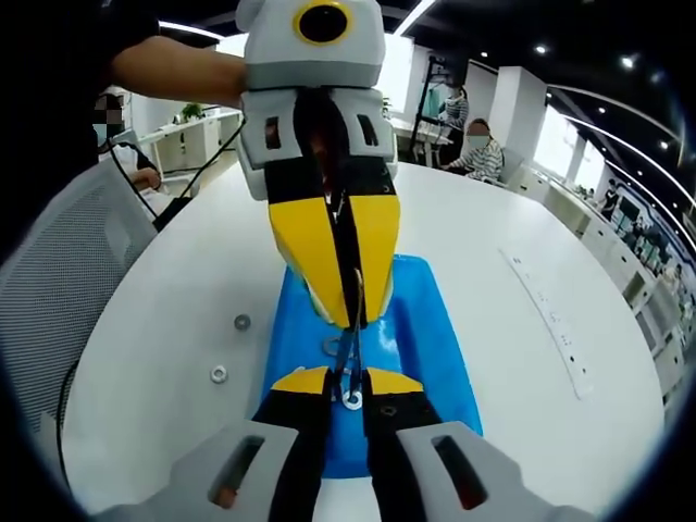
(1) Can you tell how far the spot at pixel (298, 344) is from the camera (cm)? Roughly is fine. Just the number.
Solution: 18
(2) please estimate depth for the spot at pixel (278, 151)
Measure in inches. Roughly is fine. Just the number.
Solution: 3
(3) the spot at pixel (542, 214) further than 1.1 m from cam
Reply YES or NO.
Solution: NO.
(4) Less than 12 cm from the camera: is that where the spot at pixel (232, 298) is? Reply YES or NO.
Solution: NO.
